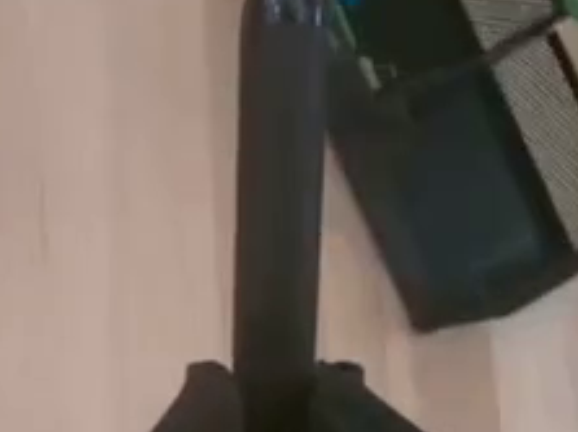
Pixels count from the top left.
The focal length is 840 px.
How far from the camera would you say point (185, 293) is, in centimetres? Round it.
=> ~34 cm
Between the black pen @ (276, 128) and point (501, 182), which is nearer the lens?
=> the black pen @ (276, 128)
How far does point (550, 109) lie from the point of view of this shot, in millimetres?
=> ~429 mm
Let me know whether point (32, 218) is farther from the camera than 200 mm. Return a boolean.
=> true
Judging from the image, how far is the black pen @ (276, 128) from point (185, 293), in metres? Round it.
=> ~0.26 m
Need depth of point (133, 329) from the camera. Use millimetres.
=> ~330 mm
